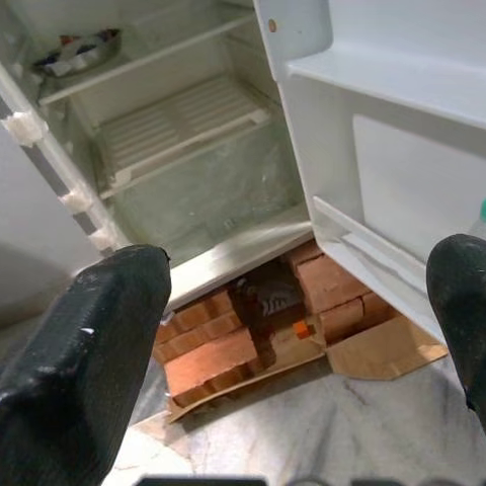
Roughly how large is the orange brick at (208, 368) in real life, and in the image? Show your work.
Physical size ~ 20.7 cm
Opposite edges: (168, 386), (254, 349)
Size in pixels = sqrt((254 - 168)**2 + (386 - 349)**2) = 94 px
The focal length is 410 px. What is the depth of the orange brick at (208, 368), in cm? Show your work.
Depth = focal length * physical size / size in pixels = 410 * 20.7 / 94 = 90.3 cm
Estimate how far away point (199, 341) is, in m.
0.940
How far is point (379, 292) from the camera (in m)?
0.664
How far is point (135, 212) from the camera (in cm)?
79.3
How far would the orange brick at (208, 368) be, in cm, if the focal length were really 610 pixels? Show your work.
Depth = focal length * physical size / size in pixels = 610 * 20.7 / 94 = 134.3 cm
